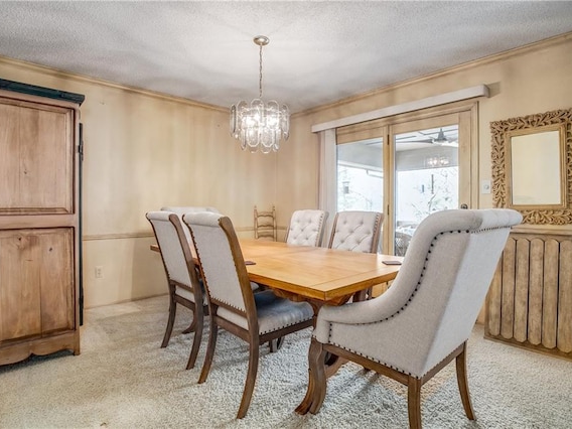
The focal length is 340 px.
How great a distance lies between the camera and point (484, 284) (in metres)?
1.39

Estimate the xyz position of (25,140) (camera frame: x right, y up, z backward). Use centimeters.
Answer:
(-162, 46, -218)

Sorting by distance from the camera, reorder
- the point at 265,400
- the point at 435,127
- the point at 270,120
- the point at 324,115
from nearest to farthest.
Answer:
1. the point at 265,400
2. the point at 270,120
3. the point at 435,127
4. the point at 324,115

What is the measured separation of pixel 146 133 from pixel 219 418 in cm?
317

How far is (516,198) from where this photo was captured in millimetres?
2723

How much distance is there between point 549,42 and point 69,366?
412 cm

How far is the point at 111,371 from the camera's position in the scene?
2.14 metres

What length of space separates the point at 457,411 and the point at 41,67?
4204 mm

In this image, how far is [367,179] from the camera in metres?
4.00

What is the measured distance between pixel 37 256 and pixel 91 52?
1774 millimetres

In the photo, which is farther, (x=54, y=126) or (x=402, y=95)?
(x=402, y=95)

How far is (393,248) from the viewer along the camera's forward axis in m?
3.68

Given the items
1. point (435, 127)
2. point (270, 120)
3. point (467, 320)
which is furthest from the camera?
point (435, 127)

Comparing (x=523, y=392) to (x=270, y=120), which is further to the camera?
(x=270, y=120)

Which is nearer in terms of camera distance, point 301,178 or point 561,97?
point 561,97

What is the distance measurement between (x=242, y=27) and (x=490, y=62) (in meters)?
2.13

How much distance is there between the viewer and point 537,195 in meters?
2.60

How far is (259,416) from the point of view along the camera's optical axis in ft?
5.42

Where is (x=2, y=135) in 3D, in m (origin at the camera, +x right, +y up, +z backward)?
(-1.70, 0.47, -2.11)

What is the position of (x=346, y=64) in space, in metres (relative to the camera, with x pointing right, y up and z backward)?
(0.56, 1.37, -3.08)

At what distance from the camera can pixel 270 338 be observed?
1.74 m

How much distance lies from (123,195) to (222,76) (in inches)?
65.2

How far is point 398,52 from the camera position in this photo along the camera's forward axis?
9.26 feet
